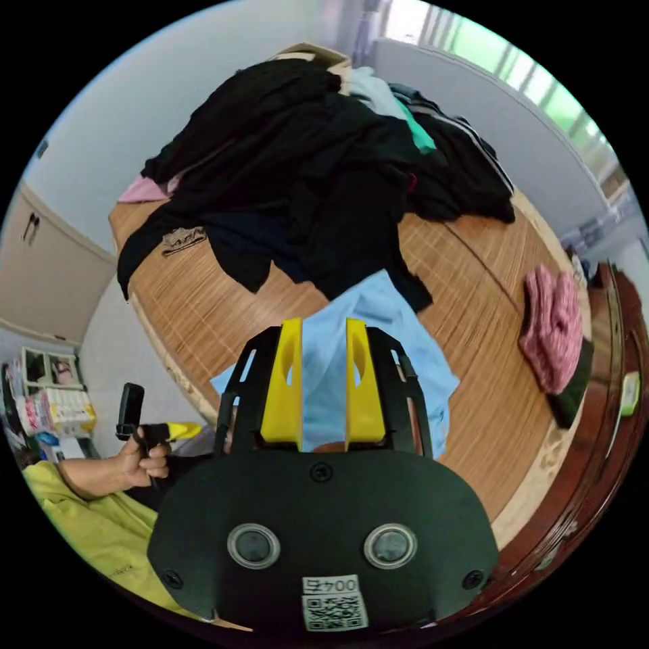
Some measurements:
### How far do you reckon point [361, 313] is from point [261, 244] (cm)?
Just about 27.9 cm.

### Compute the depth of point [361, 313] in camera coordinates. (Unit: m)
Roughly 0.397 m.

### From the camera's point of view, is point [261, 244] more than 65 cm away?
No.

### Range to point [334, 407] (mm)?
It's 360 mm away.

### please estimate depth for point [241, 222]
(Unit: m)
Around 0.379 m.

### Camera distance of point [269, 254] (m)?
Looks like 0.417 m.

